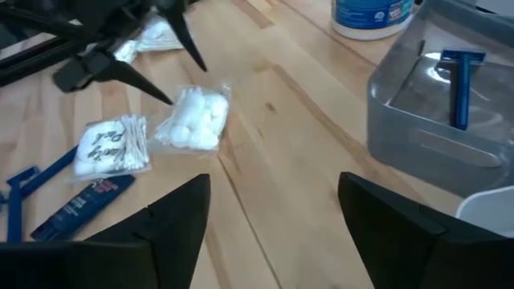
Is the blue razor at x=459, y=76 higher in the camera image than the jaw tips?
yes
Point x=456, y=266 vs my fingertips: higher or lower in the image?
lower
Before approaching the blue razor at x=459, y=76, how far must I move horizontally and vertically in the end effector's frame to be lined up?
20.4 cm right, 2.5 cm up
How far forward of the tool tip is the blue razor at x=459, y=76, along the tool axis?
18.5 cm
